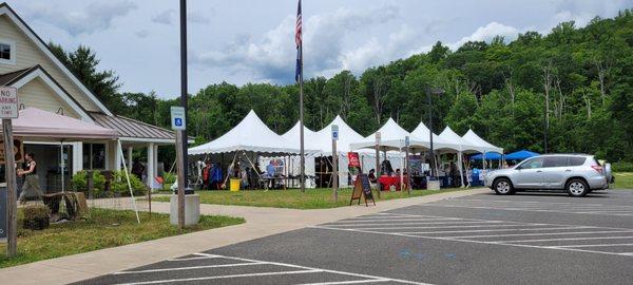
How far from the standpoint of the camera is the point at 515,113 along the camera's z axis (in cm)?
6712

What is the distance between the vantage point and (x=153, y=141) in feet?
82.2

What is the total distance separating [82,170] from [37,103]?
2935 mm

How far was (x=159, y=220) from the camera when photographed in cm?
1331

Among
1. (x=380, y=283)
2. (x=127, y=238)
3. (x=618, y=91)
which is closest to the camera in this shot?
(x=380, y=283)

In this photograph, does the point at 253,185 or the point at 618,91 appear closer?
the point at 253,185

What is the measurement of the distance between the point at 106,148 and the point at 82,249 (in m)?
15.3

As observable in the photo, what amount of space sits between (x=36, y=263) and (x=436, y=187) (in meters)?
21.8

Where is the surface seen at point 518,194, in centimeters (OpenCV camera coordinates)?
(848, 219, 2361)

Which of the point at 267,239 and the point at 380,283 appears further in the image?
the point at 267,239

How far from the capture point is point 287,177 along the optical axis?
29.5 m

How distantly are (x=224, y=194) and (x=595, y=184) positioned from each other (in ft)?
48.1

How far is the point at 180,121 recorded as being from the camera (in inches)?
462

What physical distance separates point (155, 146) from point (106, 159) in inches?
125

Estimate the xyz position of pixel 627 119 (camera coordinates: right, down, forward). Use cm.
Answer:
(3516, -257, 6369)

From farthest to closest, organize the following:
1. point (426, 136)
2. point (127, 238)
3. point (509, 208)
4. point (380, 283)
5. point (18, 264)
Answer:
point (426, 136)
point (509, 208)
point (127, 238)
point (18, 264)
point (380, 283)

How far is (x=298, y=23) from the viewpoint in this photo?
2464 cm

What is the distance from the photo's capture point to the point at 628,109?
62969 millimetres

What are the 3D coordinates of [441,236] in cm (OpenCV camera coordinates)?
(233, 176, 1050)

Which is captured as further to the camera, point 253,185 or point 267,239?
point 253,185

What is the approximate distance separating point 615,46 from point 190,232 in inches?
3155

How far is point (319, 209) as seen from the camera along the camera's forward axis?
16.0m

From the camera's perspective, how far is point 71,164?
21.8m
